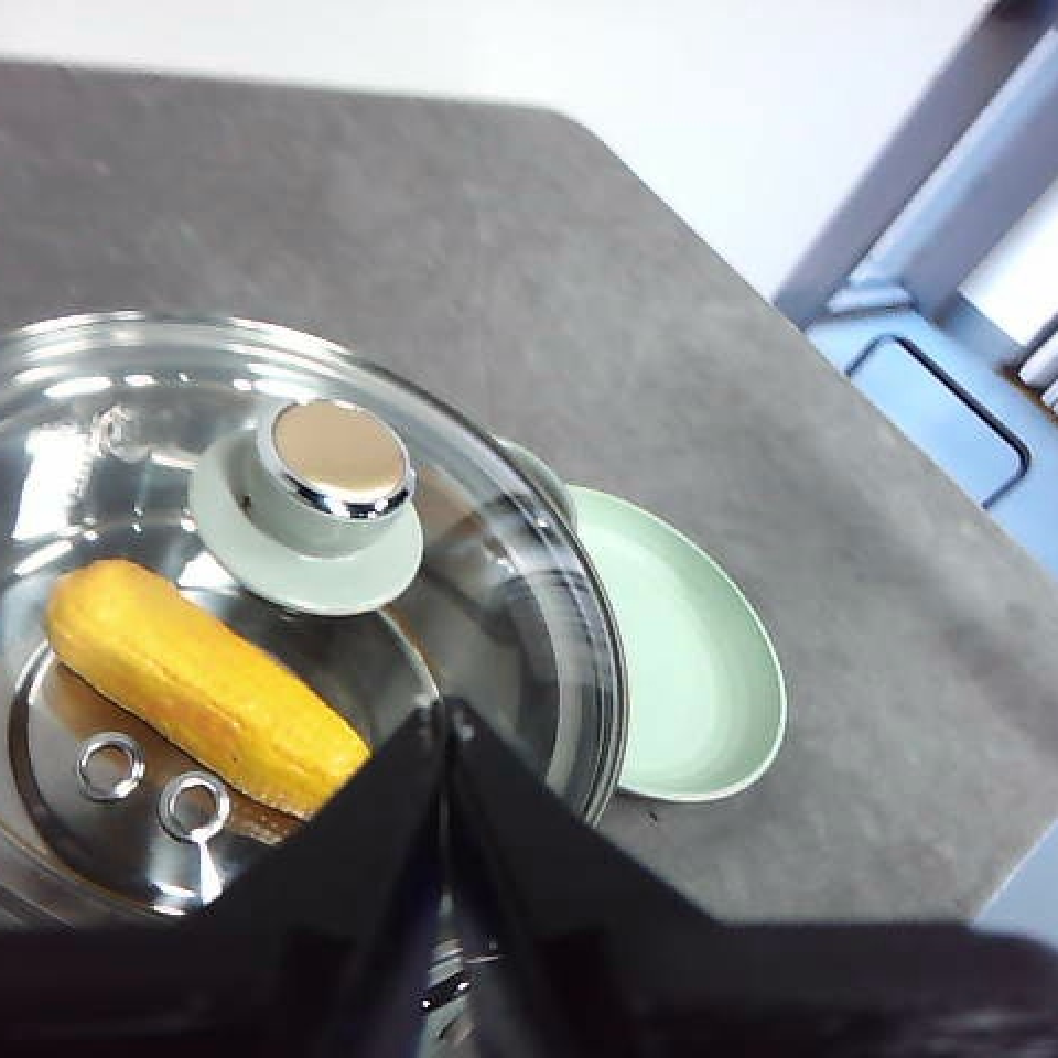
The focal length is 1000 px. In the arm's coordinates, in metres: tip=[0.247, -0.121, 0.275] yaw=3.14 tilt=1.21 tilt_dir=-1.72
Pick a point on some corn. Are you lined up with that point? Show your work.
Corn: pixel (208, 691)
Spot straight below the gripper: below the image
Offset right in the image ≈ -0.018 m
Offset up in the image ≈ 0.129 m
Image right, in the arm's axes = (cos(yaw), sin(yaw)) = (cos(3.14), sin(3.14)) = (-1.000, 0.002)
Image up, in the arm's axes = (-sin(yaw), cos(yaw)) = (-0.002, -1.000)
Move = offset right × image right + offset up × image up = -0.018 × (-1.000, 0.002) + 0.129 × (-0.002, -1.000) = (0.018, -0.129) m
New position = tip + move = (0.247, -0.121) + (0.018, -0.129) = (0.265, -0.250) m
Distance to move = √(0.018² + (-0.129)²) = 0.130 m
Lined up (within 0.02 m)? 0.130 ≥ 0.02, so no
